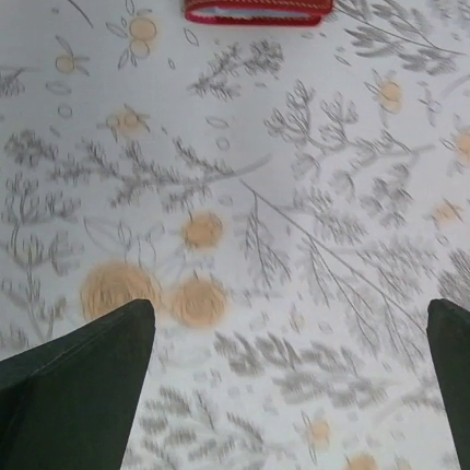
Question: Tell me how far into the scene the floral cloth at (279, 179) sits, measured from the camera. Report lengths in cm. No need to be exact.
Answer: about 26 centimetres

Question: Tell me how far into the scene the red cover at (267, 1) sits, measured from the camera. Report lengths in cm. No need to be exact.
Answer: about 22 centimetres

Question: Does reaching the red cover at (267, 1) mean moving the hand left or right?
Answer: left

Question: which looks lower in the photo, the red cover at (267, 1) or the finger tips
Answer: the finger tips

